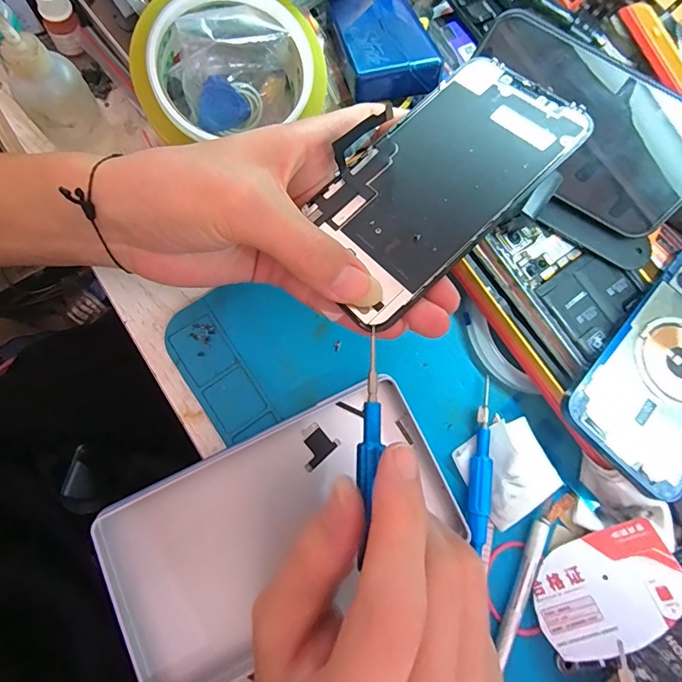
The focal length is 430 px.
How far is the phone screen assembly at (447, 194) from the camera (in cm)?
19.6
